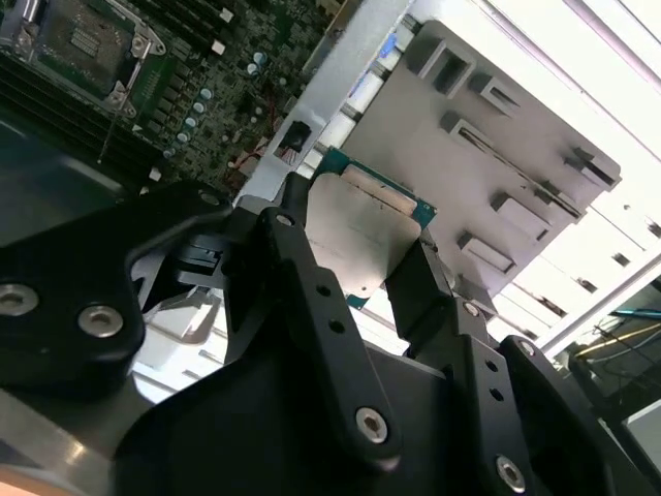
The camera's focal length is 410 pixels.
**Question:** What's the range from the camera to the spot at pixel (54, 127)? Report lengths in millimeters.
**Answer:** Roughly 331 mm.

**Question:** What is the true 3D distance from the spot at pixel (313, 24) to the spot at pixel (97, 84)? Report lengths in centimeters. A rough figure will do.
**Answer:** Looks like 17 cm.

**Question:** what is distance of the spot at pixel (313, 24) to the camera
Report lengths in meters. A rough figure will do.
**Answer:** It's 0.29 m away.

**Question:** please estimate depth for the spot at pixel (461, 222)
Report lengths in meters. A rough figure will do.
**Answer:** Somewhere near 0.38 m.

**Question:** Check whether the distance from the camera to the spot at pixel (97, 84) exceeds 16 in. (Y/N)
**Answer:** N.

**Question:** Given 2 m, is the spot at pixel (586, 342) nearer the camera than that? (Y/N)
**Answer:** Y.

